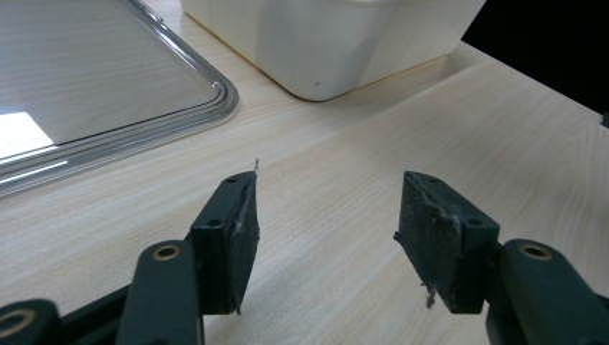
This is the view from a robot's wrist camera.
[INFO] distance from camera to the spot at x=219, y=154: 176 millimetres.
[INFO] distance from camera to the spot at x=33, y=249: 118 millimetres.
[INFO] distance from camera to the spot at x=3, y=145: 145 millimetres.
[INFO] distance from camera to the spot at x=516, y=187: 231 millimetres.
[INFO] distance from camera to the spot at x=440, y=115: 278 millimetres.
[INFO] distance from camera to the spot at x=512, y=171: 244 millimetres.
